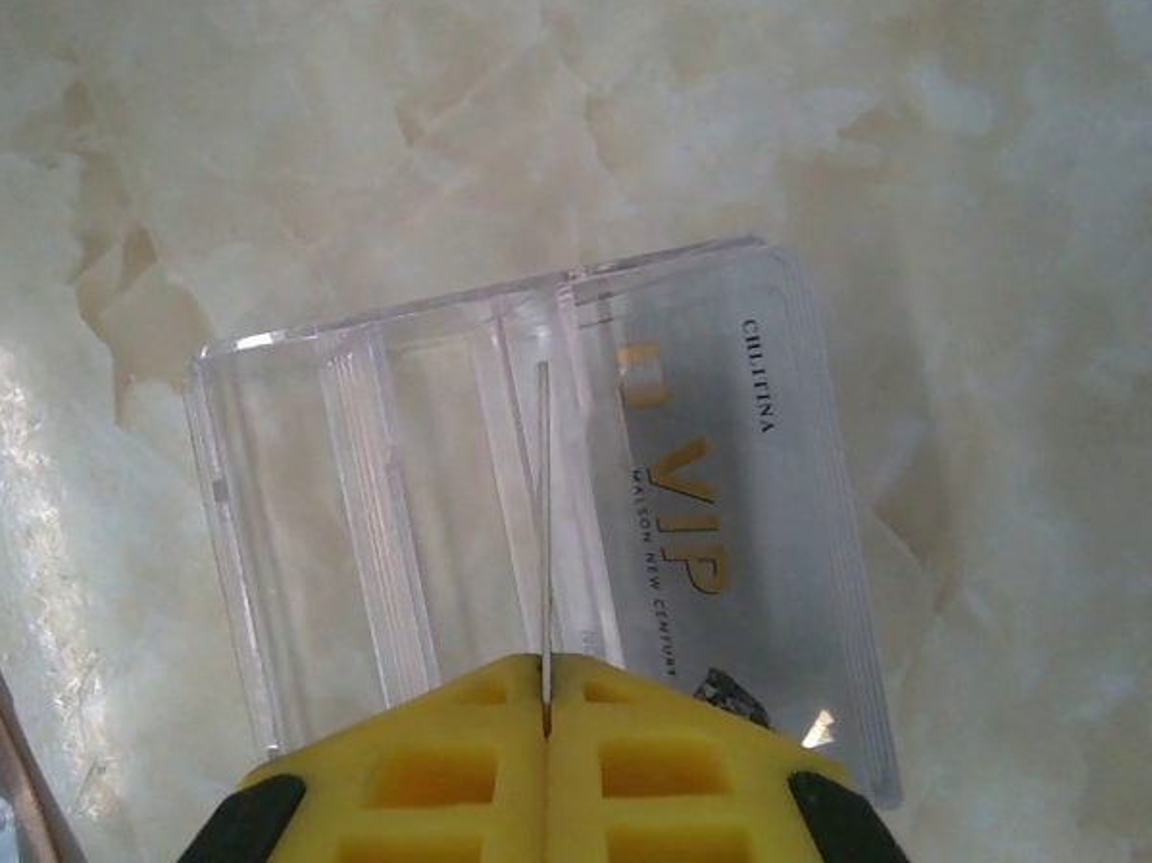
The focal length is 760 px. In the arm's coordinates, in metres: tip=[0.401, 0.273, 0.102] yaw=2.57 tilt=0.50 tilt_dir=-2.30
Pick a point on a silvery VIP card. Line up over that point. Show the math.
Silvery VIP card: at (710, 517)
Going straight down, the gripper lands at: (506, 571)
Gap right in the picture: about 0.031 m
Gap up in the picture: about 0.018 m
Picture right, in the arm's axes = (cos(yaw), sin(yaw)) = (cos(2.57), sin(2.57)) = (-0.841, 0.541)
Picture up, in the arm's axes = (-sin(yaw), cos(yaw)) = (-0.541, -0.841)
Move = gap right * picture right + gap up * picture up = 0.031 * (-0.841, 0.541) + 0.018 * (-0.541, -0.841) = (-0.036, 0.002) m
Goal = tip + move = (0.401, 0.273) + (-0.036, 0.002) = (0.365, 0.275) m
Distance to move = sqrt((-0.036)^2 + 0.002^2) = 0.036 m
Lined up before the move (within 0.02 m)? 0.036 >= 0.02, so no
